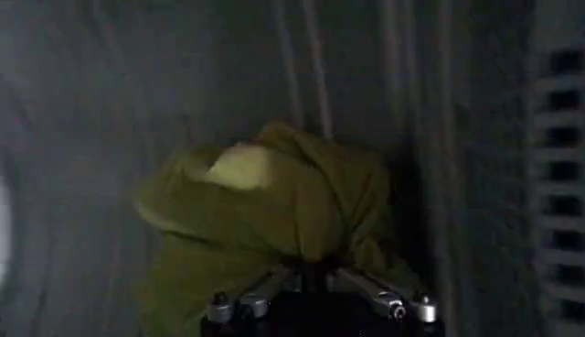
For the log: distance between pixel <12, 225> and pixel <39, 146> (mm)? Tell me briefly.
Straight-line distance, pixel <12, 225> to pixel <39, 146>: 116 millimeters.
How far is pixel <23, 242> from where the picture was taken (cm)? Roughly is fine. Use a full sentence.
The camera is separated from pixel <23, 242> by 38 centimeters.
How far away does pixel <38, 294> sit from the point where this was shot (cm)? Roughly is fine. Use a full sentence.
Pixel <38, 294> sits 40 centimeters from the camera.
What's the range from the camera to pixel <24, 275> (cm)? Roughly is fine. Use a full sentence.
Relative to the camera, pixel <24, 275> sits at a depth of 39 centimeters.
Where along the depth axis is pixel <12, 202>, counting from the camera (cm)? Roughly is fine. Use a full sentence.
The distance from the camera to pixel <12, 202> is 38 centimeters.
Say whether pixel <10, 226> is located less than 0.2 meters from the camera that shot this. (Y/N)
N.
